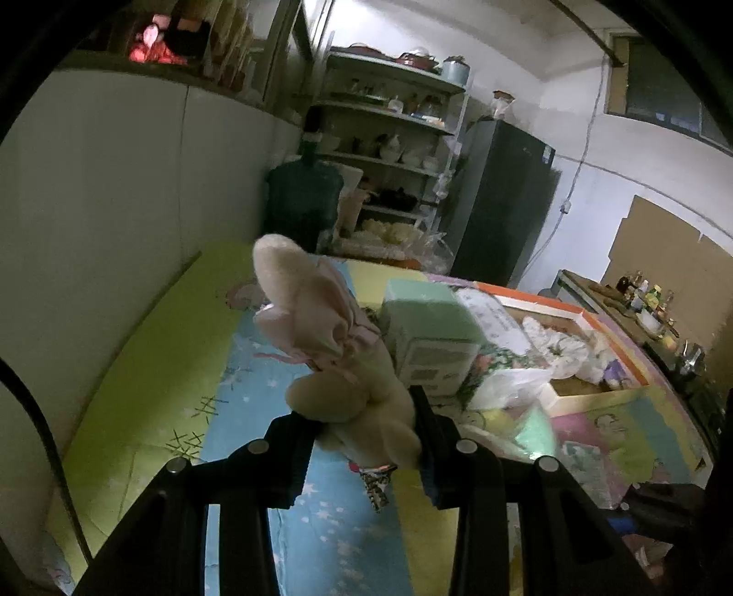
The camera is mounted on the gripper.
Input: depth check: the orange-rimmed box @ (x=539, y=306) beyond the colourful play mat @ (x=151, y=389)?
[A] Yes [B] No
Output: A
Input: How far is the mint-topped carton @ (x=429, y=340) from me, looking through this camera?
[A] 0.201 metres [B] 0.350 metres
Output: A
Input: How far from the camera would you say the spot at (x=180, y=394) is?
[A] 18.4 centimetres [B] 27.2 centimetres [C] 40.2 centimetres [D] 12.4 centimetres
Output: A
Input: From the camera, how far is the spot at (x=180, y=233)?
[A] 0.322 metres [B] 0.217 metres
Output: A
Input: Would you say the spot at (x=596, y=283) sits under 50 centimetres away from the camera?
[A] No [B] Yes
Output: A
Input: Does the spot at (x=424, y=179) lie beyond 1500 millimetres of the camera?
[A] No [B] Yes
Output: B
